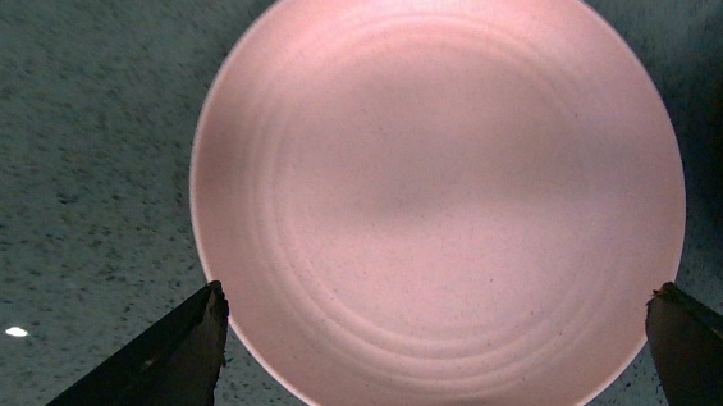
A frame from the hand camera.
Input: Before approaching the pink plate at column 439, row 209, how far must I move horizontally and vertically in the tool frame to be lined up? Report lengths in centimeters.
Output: 1.5 cm to the right, 5.7 cm down
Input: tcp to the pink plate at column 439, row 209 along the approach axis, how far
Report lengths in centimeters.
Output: 12.7 cm
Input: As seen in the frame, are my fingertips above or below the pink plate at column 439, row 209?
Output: below
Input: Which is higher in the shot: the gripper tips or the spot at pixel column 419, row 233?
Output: the spot at pixel column 419, row 233
